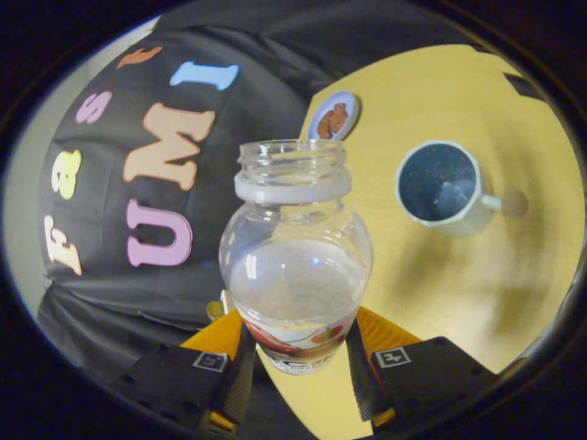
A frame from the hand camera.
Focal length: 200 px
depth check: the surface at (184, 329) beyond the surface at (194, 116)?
yes
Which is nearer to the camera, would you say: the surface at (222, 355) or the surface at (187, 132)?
surface at (222, 355)
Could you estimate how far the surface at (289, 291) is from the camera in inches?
2.7
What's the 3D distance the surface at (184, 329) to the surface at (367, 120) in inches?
45.8
